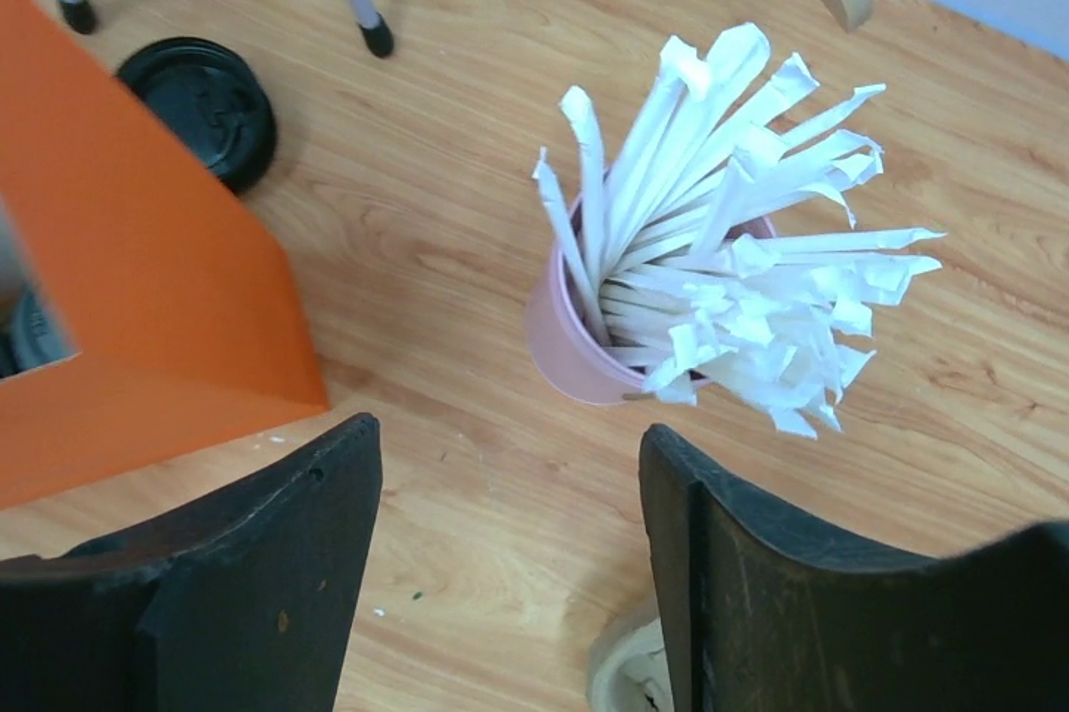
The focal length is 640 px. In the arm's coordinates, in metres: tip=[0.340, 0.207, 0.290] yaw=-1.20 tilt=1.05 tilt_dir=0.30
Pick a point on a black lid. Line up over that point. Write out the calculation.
Black lid: pixel (192, 80)
Where the gripper would land: (487, 451)
Error right in the picture ≈ -0.185 m
Error up in the picture ≈ 0.228 m
Picture right, in the arm's axes = (cos(yaw), sin(yaw)) = (cos(-1.20), sin(-1.20)) = (0.362, -0.932)
Picture up, in the arm's axes = (-sin(yaw), cos(yaw)) = (0.932, 0.362)
Move = error right × picture right + error up × picture up = -0.185 × (0.362, -0.932) + 0.228 × (0.932, 0.362) = (0.146, 0.255) m
Goal = tip + move = (0.340, 0.207) + (0.146, 0.255) = (0.486, 0.462) m
Distance to move = √(0.146² + 0.255²) = 0.294 m
Already lined up (within 0.02 m)? 0.294 ≥ 0.02, so no
